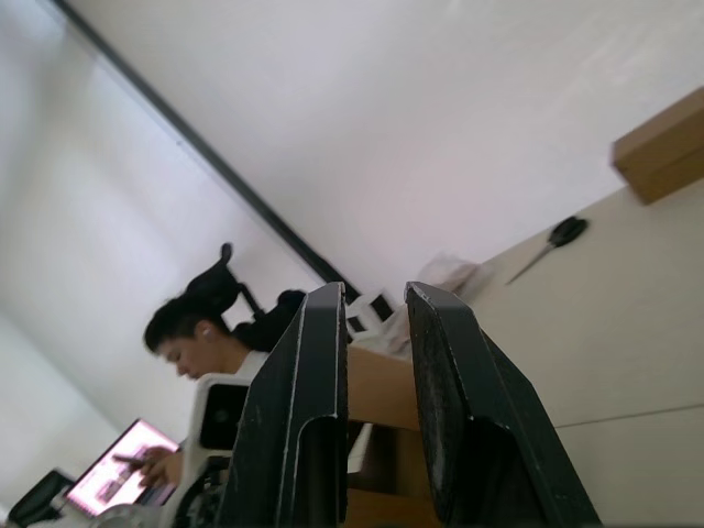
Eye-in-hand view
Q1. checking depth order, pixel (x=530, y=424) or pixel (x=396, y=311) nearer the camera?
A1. pixel (x=530, y=424)

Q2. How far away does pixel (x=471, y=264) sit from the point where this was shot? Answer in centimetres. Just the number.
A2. 70.5

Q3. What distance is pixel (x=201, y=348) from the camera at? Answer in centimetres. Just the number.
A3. 107.6

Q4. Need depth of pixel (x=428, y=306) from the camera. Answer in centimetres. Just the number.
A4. 8.3

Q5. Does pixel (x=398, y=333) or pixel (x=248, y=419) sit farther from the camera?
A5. pixel (x=398, y=333)

